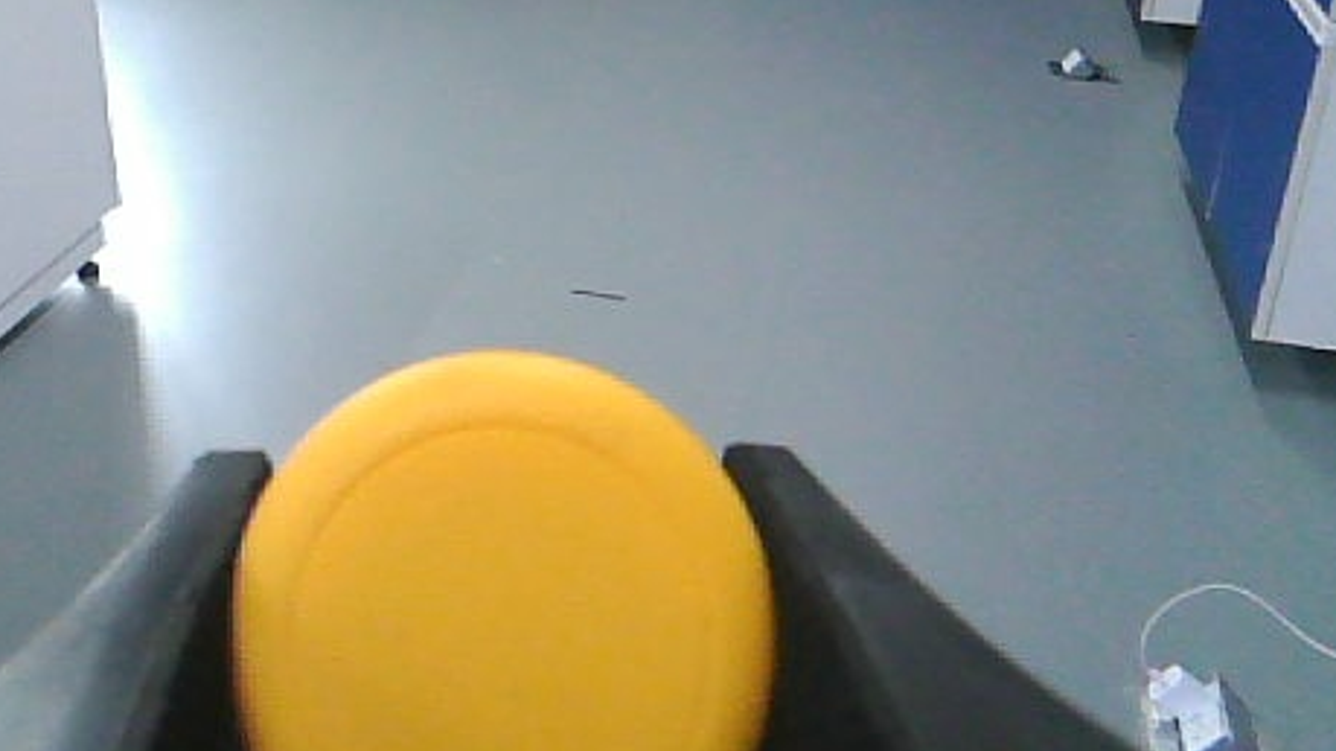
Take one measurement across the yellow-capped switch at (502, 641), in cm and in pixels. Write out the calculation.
True span: about 3.7 cm
Opposite edges: (234, 641), (775, 641)
Span in pixels = 775 - 234 = 541 px
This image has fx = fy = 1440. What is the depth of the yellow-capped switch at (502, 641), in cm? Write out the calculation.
Depth = focal length * true span / span in pixels = 1440 * 3.7 / 541 = 9.8 cm
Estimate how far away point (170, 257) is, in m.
2.47
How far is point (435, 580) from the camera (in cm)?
9.7
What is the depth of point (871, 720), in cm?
8.0
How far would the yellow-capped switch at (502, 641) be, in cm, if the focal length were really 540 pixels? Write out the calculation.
Depth = focal length * true span / span in pixels = 540 * 3.7 / 541 = 3.7 cm
